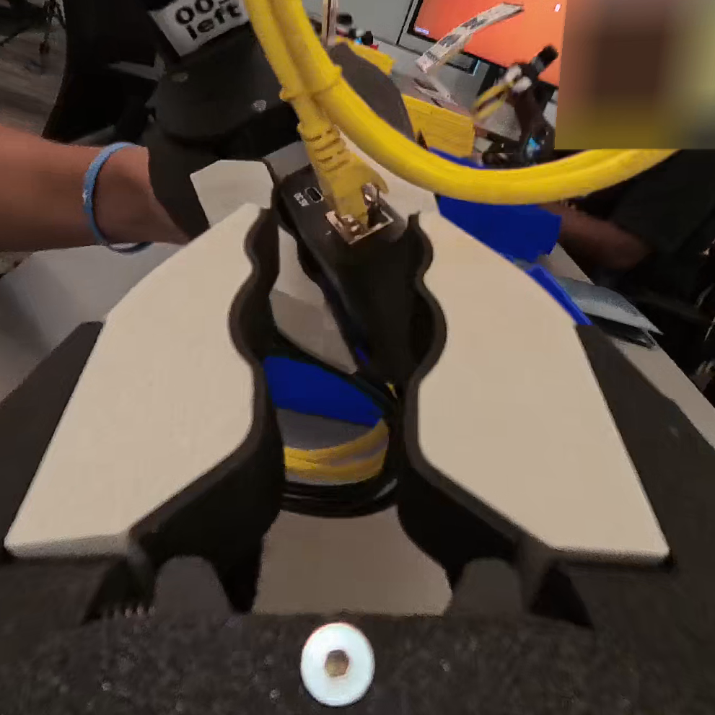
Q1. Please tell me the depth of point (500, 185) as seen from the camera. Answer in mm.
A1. Roughly 125 mm

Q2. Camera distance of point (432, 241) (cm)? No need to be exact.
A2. Roughly 11 cm

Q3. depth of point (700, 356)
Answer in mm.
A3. Roughly 1520 mm

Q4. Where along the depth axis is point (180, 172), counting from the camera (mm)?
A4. Roughly 200 mm

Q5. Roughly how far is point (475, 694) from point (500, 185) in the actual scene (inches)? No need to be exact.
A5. Roughly 4 in

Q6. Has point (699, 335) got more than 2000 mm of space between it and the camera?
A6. No

